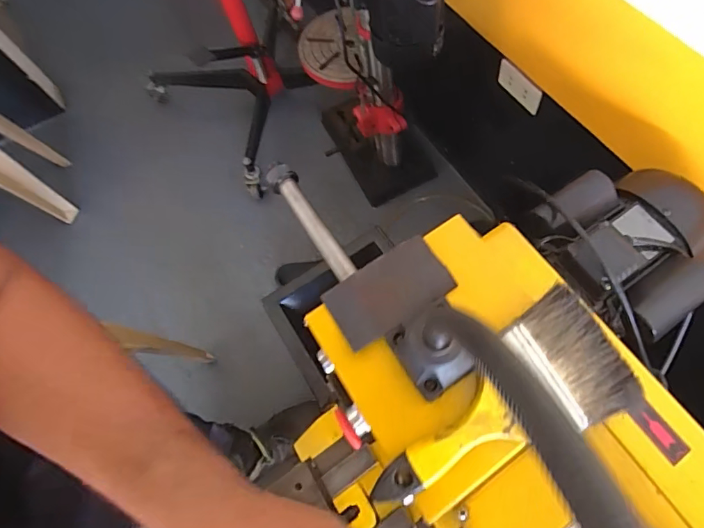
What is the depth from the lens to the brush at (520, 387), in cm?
36.1
